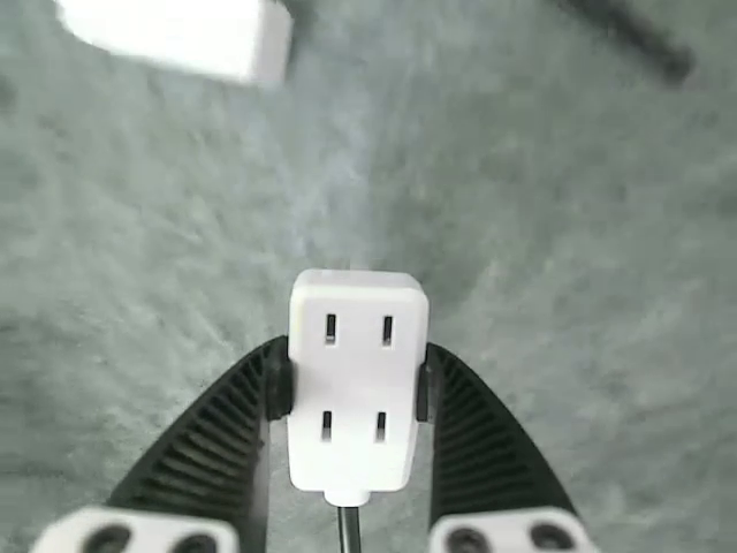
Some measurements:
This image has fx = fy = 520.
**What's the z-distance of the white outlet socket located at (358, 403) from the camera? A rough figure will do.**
12 centimetres

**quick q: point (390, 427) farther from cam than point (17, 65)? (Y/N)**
N

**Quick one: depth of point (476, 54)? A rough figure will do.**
14 centimetres

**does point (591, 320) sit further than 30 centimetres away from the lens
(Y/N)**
N

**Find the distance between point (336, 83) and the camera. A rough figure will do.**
15 centimetres

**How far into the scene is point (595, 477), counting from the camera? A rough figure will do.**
18 centimetres

